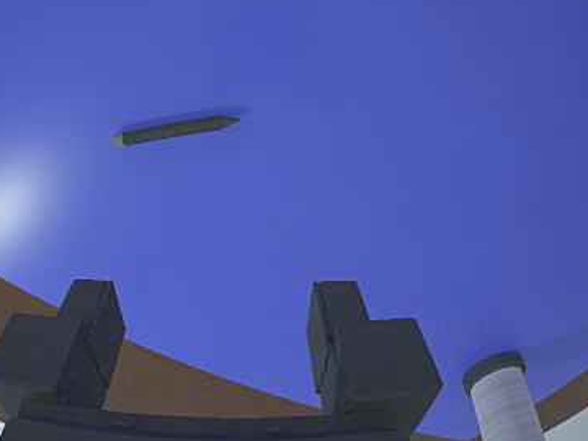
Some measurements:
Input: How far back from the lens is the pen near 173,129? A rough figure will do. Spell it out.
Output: Twenty-four centimetres
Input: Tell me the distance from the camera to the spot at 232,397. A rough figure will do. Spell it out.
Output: Two hundred seventeen centimetres
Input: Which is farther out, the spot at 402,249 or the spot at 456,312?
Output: The spot at 456,312
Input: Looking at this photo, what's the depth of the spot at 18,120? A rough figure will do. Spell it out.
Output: Twenty-three centimetres
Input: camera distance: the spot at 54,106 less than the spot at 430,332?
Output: Yes
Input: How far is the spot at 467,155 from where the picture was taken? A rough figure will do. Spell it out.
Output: Twenty-seven centimetres
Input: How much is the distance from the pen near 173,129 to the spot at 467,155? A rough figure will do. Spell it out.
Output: Twenty-one centimetres
